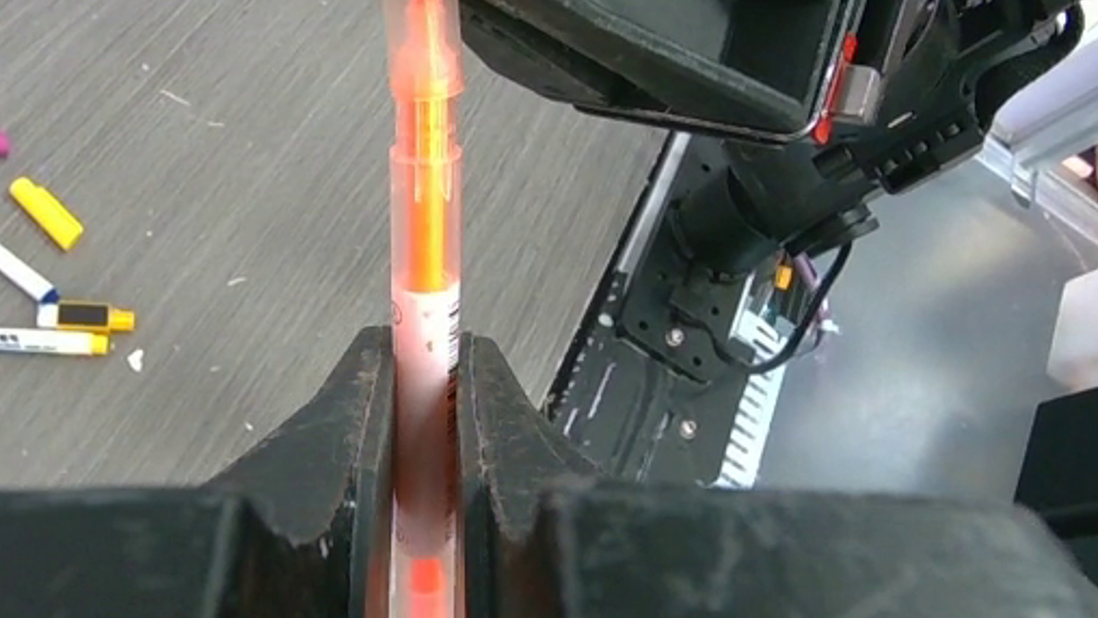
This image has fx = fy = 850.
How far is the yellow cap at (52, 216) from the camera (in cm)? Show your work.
Real size: about 4.3 cm
Opposite edges: (16, 180), (77, 241)
Apparent size = sqrt((77 - 16)^2 + (241 - 180)^2) = 86 px
Depth = focal length * real size / apparent size = 850 * 4.3 / 86 = 42.5 cm
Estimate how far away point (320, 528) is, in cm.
6.6
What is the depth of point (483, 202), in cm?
51.9
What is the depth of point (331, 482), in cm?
8.2
